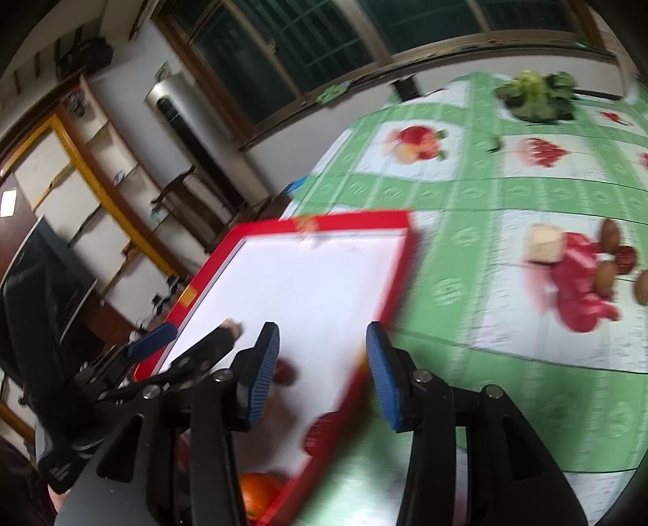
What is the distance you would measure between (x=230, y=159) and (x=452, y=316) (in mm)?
1868

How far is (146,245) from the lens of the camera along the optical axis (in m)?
1.501

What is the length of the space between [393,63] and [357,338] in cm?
143.0

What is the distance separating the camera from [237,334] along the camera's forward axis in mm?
223

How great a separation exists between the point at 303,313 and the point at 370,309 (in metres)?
0.059

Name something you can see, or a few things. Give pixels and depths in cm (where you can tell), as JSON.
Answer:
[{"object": "date", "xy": [626, 257]}, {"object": "orange", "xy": [259, 490]}, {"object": "green fruit-print tablecloth", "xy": [466, 194], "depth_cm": 21.7}]

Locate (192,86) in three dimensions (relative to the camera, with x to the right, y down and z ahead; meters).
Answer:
(-1.003, -1.407, 1.369)

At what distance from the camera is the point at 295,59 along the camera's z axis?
1.255 metres

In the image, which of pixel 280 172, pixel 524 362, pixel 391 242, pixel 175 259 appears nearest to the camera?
pixel 524 362

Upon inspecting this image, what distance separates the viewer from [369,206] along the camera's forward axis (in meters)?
0.287

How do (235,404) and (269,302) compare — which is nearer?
(235,404)

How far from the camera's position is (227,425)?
0.060m

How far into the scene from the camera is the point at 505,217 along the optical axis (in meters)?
0.169

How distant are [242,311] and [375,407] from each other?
0.172 metres

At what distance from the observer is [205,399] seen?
0.064m

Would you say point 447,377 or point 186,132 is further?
point 186,132

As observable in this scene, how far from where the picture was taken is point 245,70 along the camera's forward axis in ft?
4.546

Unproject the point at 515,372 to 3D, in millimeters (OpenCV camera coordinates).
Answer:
(106, 58, 96)
